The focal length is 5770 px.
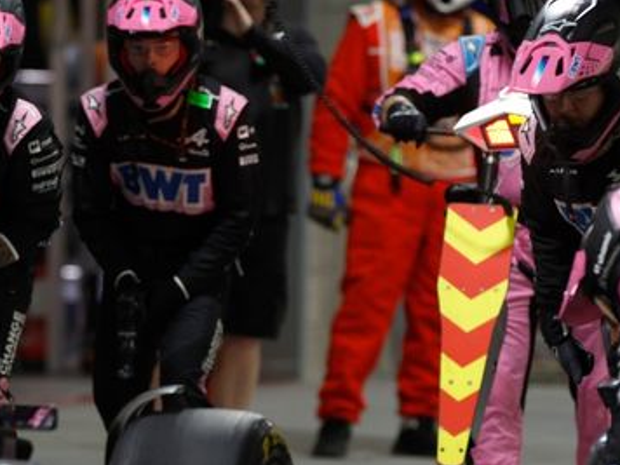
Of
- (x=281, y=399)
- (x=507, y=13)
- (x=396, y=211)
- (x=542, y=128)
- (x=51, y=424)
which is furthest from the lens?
(x=281, y=399)

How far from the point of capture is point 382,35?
85.2 feet

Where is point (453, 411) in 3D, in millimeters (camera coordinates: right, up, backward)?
(498, -622, -20007)

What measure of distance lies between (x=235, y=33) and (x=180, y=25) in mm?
5102

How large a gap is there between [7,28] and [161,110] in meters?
1.10

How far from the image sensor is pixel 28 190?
62.7 ft

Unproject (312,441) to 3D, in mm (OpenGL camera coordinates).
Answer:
(13, -999, -27558)

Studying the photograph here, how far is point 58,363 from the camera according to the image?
32536 mm

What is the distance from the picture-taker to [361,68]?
26.1m

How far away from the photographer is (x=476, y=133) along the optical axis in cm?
1947

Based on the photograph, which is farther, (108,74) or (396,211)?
(108,74)

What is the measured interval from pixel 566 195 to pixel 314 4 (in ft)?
53.3

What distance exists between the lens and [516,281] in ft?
65.2

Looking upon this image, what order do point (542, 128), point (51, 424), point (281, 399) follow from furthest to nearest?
point (281, 399), point (542, 128), point (51, 424)

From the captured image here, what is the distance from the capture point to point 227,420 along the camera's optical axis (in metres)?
14.0

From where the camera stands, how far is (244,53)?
82.7 feet

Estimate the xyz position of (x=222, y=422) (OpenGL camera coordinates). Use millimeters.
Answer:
(-213, -459, -13947)

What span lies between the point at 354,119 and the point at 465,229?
617 centimetres

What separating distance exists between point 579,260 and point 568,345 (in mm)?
3225

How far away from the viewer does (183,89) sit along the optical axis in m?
20.1

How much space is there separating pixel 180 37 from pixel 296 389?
41.7 ft

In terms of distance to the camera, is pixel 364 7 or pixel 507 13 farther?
pixel 364 7

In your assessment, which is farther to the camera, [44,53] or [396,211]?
[44,53]
